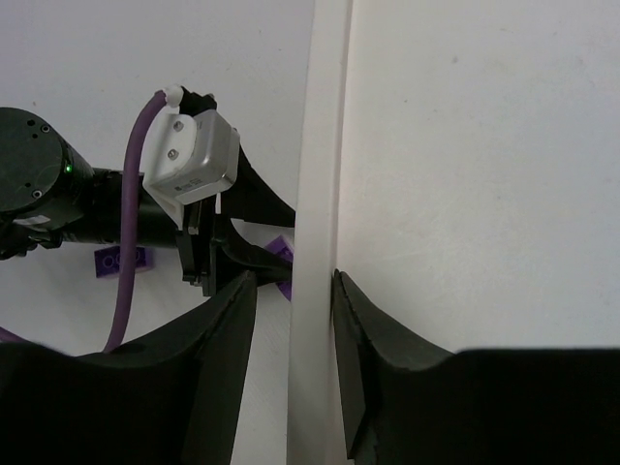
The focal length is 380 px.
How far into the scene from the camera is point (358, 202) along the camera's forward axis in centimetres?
14.7

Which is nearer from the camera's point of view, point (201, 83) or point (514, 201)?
point (514, 201)

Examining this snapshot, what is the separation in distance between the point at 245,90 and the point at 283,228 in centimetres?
17.3

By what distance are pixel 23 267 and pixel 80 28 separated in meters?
0.325

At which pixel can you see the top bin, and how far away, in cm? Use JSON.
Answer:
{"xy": [465, 145], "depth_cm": 14.6}

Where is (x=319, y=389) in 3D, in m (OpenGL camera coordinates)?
(0.003, -0.046, -0.115)

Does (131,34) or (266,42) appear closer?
(266,42)

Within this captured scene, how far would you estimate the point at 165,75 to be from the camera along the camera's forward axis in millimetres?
468

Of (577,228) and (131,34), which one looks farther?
(131,34)

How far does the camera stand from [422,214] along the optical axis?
144 millimetres

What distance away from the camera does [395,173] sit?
0.147m

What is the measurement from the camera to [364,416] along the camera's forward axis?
7.2 centimetres

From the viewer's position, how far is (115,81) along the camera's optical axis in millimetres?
480

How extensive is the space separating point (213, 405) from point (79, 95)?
0.537 meters

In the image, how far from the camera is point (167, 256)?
427mm

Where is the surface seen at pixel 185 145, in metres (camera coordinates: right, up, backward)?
(-0.068, 0.050, -0.205)

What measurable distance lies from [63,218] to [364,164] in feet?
0.621

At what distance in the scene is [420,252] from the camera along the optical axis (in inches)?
5.60
